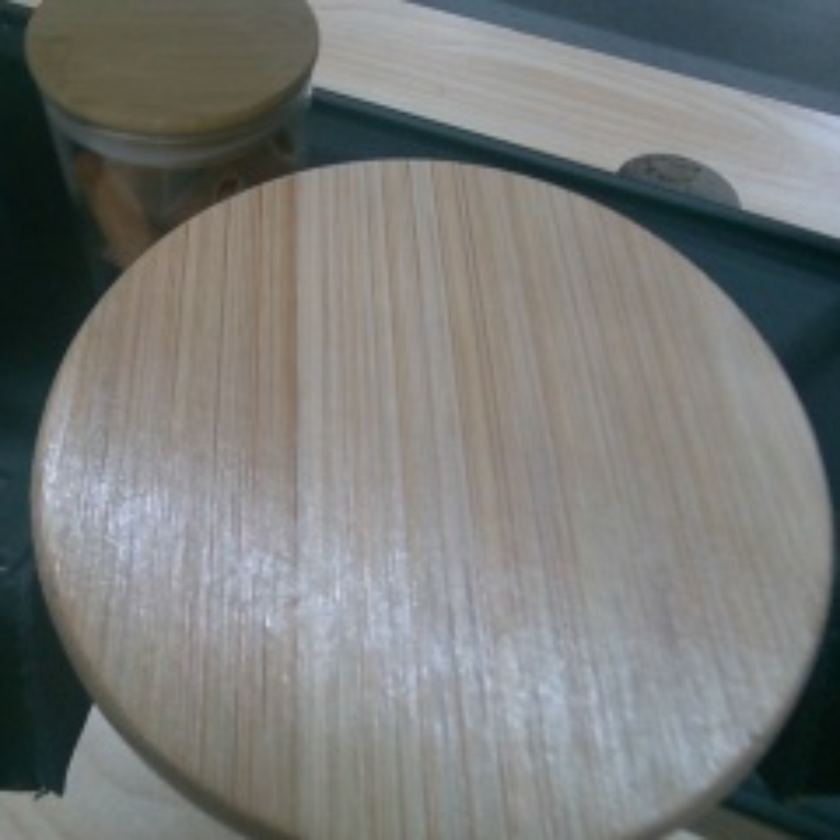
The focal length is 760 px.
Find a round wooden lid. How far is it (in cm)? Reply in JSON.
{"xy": [432, 488], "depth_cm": 5.9}
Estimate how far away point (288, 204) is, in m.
0.073
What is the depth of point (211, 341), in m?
0.065
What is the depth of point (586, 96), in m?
0.335
